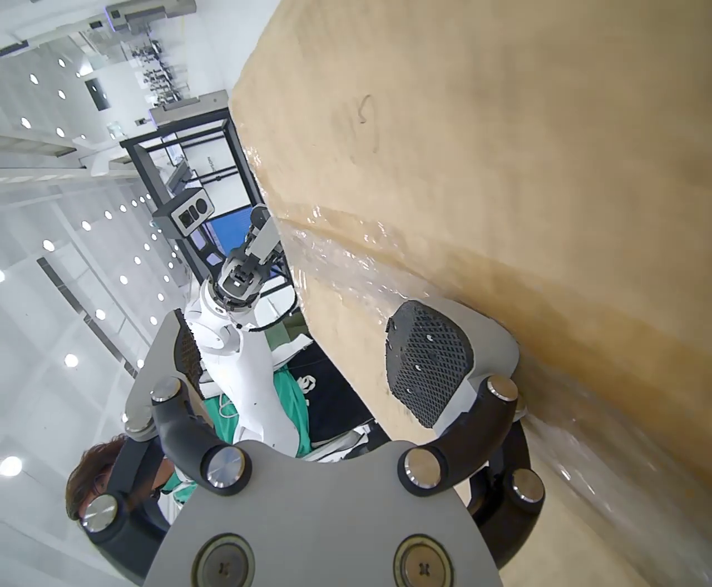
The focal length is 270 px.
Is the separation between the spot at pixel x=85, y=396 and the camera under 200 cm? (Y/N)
N
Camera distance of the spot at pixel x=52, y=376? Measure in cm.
The camera is 306.0 cm from the spot at pixel x=52, y=376.
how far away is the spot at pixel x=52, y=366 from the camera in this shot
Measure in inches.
The camera is 122.3 in from the spot at pixel x=52, y=366.
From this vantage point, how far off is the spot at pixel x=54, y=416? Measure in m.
2.906 m, roughly.
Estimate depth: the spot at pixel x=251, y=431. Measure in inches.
20.5 in, roughly.
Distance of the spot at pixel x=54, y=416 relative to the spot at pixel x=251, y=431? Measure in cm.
Best guess: 421.4 cm.
